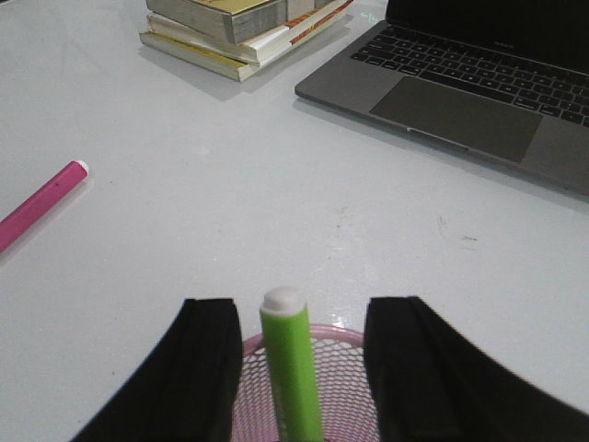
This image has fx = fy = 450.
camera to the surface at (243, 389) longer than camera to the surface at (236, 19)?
No.
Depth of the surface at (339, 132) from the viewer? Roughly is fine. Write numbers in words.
Forty-two centimetres.
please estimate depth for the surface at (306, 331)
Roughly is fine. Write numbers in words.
Eleven centimetres.
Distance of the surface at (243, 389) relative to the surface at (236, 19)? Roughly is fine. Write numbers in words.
Thirty-seven centimetres.
